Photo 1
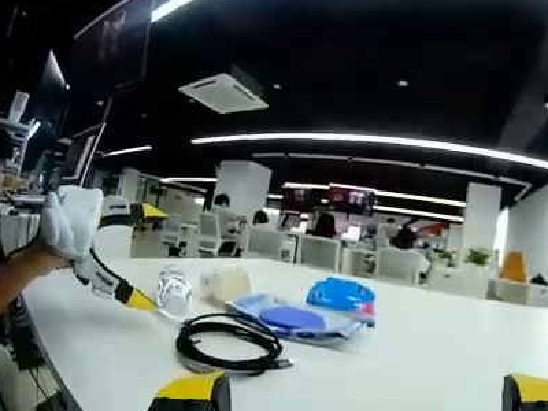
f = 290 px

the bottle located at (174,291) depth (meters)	0.41
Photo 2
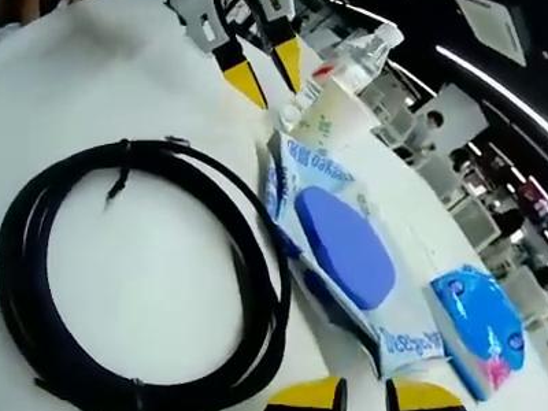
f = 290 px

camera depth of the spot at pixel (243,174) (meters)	0.22
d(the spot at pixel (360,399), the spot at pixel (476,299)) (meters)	0.17
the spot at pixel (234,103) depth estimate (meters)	0.31
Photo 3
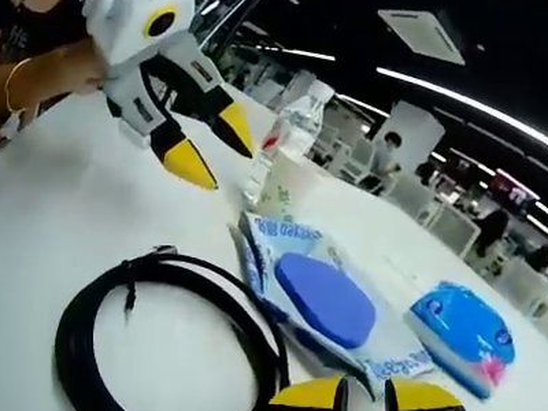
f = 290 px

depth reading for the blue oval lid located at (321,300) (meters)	0.23
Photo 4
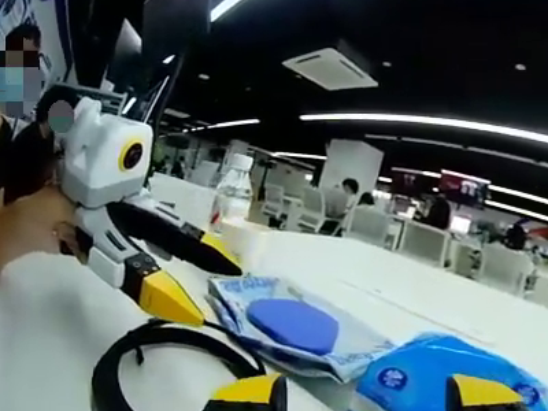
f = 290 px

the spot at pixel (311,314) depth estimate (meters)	0.30
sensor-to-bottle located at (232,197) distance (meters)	0.43
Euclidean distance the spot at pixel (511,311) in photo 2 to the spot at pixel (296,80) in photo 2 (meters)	0.30
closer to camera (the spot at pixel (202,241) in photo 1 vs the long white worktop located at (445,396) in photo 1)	long white worktop located at (445,396) in photo 1
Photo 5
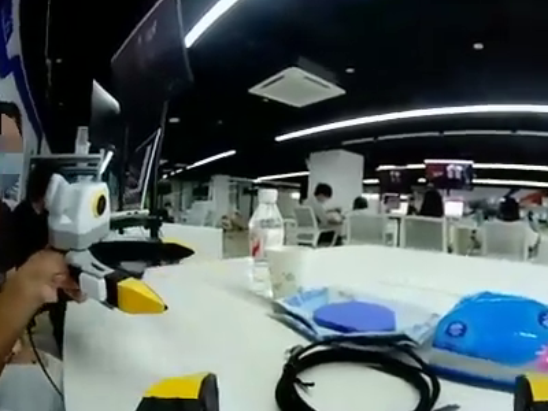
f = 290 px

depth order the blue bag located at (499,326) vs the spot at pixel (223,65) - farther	spot at pixel (223,65)
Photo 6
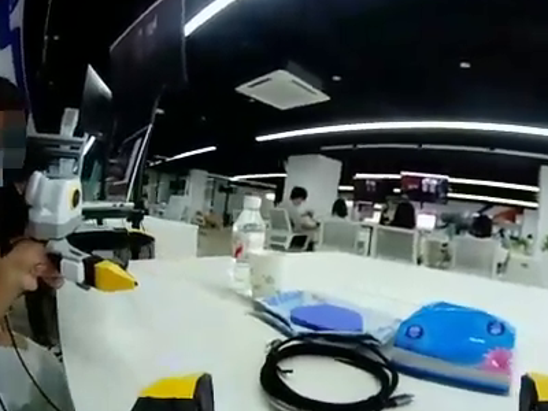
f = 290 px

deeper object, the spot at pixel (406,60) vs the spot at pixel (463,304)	spot at pixel (406,60)
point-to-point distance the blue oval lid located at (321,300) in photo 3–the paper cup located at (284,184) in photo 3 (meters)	0.14
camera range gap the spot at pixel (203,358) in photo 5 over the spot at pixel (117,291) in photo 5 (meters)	0.04
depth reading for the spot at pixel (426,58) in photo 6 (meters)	2.54
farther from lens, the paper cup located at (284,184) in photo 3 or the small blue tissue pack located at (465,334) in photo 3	paper cup
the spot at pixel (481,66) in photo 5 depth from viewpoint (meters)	2.46
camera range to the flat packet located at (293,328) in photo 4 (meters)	0.27
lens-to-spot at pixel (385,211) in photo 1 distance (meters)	4.89
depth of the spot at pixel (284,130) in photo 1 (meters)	4.77
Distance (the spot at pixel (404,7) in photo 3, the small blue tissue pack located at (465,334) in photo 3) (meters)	3.59
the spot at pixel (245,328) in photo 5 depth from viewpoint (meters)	0.35
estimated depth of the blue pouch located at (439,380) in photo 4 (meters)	0.13
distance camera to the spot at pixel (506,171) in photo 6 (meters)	3.76
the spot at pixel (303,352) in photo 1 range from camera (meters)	0.33
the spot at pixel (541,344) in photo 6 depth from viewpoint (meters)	0.25
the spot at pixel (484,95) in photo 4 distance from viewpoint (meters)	2.66
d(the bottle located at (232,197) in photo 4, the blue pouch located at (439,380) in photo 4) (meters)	0.36
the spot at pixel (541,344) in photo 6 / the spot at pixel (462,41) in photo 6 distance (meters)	2.94
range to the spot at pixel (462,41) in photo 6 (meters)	2.09
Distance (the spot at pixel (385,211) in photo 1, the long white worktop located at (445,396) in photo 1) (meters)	5.02
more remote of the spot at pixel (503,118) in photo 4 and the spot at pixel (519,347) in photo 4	spot at pixel (503,118) in photo 4
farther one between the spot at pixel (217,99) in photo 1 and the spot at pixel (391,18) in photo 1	spot at pixel (217,99) in photo 1
